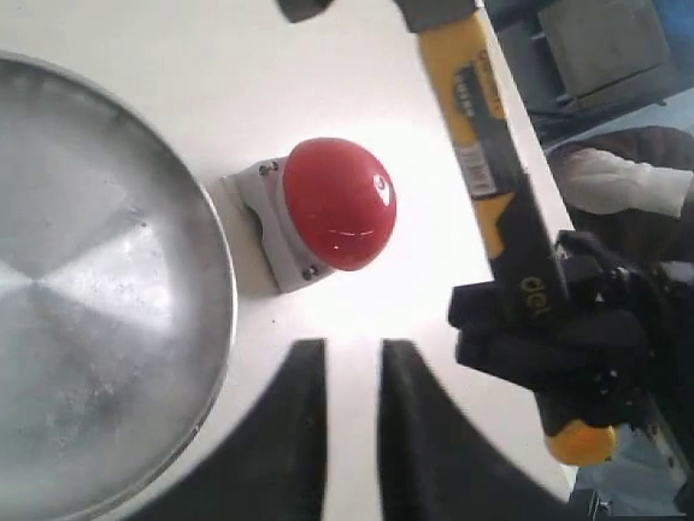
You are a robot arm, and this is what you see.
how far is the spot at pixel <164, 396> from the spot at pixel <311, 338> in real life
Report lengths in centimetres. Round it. Roughly 12 centimeters in a straight line.
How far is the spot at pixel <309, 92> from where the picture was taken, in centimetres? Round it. 46 centimeters from the camera.
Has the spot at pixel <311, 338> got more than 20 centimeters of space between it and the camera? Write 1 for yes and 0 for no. 1
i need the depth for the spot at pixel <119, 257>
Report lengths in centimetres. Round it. About 29 centimeters from the camera.
